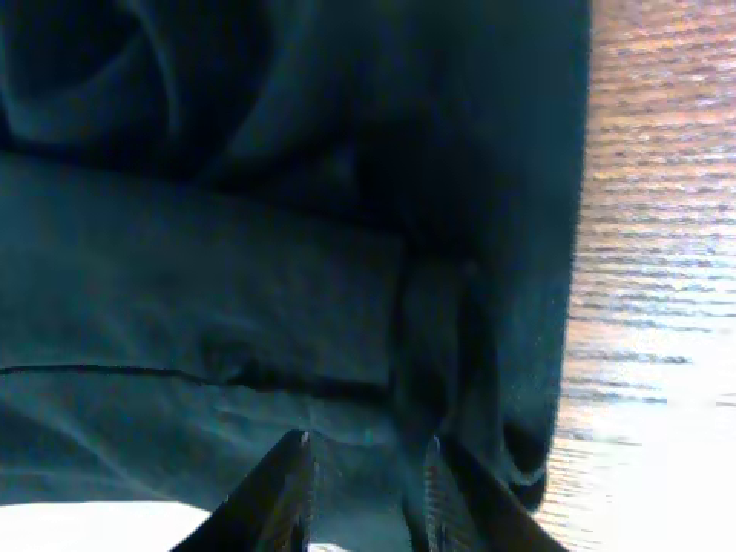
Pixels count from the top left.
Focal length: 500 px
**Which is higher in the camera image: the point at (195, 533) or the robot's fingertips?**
The robot's fingertips are higher in the camera image.

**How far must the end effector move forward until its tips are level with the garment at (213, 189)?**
I'd say 1.6 inches.

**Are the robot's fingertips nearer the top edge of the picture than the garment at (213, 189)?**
No.

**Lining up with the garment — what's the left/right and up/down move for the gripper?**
Move the gripper 1.4 inches left and 1.6 inches up.

